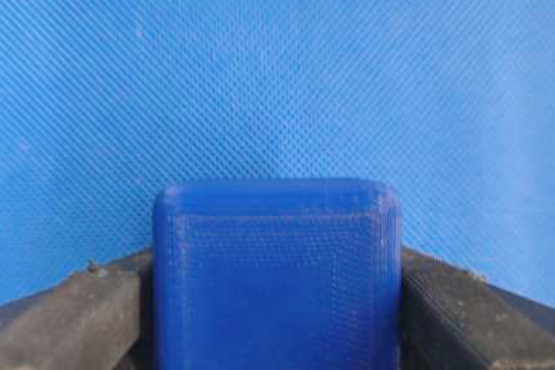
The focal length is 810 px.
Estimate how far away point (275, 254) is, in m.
0.127
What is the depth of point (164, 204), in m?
0.127
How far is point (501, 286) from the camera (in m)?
0.190
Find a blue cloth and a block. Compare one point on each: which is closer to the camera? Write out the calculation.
Blue cloth: at (279, 72), depth ≈ 17.9 cm
Block: at (275, 297), depth ≈ 12.8 cm
Comparison: 12.8 < 17.9
Closer: block
